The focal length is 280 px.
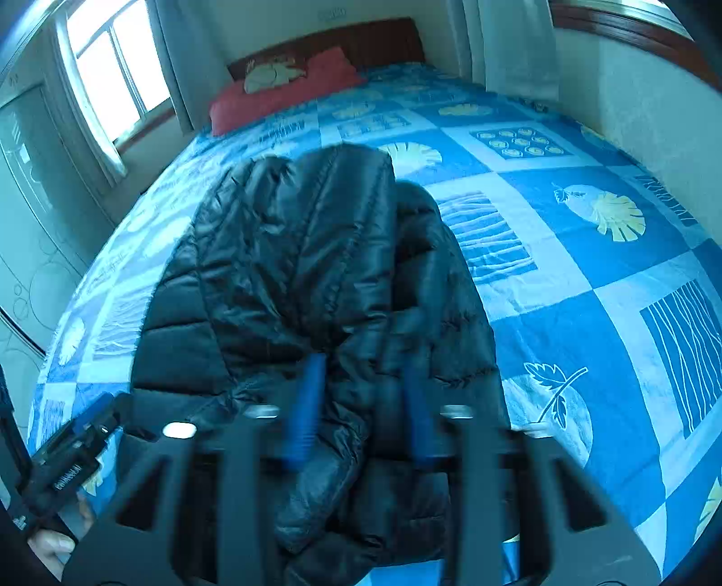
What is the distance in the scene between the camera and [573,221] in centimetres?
25.5

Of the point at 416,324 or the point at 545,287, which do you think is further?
the point at 545,287

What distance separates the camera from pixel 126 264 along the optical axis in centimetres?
46.0

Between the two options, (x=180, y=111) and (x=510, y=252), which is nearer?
(x=510, y=252)

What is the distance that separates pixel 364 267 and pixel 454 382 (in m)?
0.082

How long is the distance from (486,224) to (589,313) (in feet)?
0.494

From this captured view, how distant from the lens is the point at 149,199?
29.70 inches

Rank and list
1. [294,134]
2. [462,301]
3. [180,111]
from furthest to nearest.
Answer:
[180,111]
[294,134]
[462,301]

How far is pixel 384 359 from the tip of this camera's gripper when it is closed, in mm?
11

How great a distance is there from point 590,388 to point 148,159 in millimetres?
2435

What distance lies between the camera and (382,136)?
51.5 cm

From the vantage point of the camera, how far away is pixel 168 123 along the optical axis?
1308mm

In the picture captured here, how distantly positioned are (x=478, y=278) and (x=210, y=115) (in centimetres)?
167.2

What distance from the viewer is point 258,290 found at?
165 mm

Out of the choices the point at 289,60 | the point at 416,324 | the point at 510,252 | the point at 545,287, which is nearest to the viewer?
the point at 416,324

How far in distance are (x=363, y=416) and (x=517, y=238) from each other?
247 millimetres

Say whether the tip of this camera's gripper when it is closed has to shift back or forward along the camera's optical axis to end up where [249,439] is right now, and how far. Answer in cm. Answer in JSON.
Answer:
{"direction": "back", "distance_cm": 6.7}

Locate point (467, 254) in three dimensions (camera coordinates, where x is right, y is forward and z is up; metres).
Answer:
(0.107, 0.266, 0.037)

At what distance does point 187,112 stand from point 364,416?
6.418ft

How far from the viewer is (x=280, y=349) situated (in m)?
0.154

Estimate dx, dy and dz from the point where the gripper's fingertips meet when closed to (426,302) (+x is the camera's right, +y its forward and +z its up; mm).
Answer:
(33, 18, 31)

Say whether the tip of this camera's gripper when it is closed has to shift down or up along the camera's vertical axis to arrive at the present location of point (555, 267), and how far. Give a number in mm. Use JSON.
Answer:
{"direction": "up", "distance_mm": 61}

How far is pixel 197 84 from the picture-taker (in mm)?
1111

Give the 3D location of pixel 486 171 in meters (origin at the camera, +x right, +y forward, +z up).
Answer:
(0.183, 0.354, 0.179)

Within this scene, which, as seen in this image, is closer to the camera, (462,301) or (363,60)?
(462,301)

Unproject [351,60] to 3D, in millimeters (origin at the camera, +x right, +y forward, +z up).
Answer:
(-61, 1194, 1342)

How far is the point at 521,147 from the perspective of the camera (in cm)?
38.7
